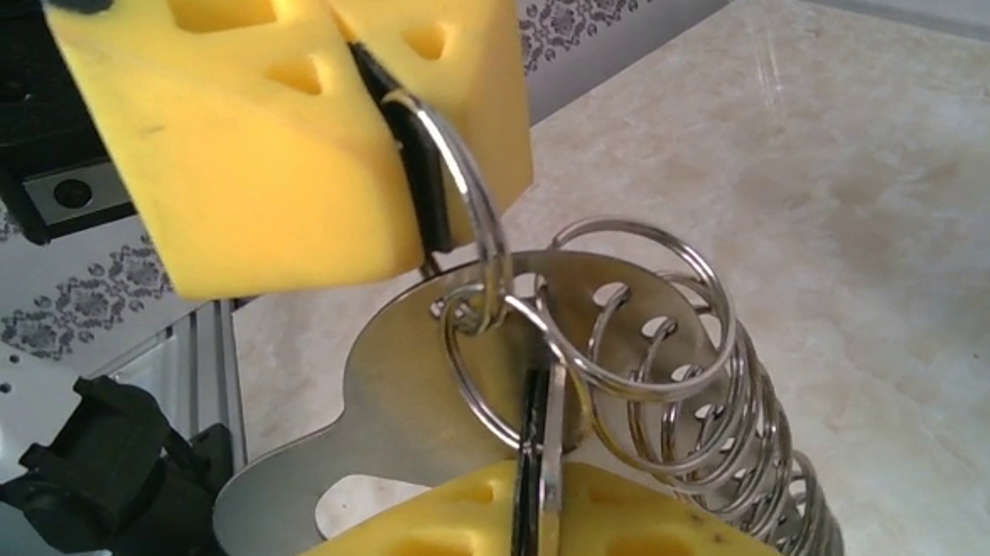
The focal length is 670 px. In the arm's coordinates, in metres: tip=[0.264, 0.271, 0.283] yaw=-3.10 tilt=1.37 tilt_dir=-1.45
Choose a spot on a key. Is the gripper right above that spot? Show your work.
Key: pixel (417, 165)
Going straight down, the gripper lands at: (544, 500)
Error right in the picture ≈ 0.008 m (measured in the arm's xy plane; from this camera angle, the point appears left of the landing spot)
Error up in the picture ≈ 0.003 m
Picture right, in the arm's axes = (cos(yaw), sin(yaw)) = (cos(-3.10), sin(-3.10)) = (-0.999, -0.042)
Picture up, in the arm's axes = (-sin(yaw), cos(yaw)) = (0.042, -0.999)
Move = error right × picture right + error up × picture up = 0.008 × (-0.999, -0.042) + 0.003 × (0.042, -0.999) = (-0.008, -0.003) m
Target = tip + move = (0.264, 0.271) + (-0.008, -0.003) = (0.256, 0.268) m
Distance to move = √((-0.008)² + (-0.003)²) = 0.009 m
Lined up (within 0.02 m)? 0.009 < 0.02, so yes
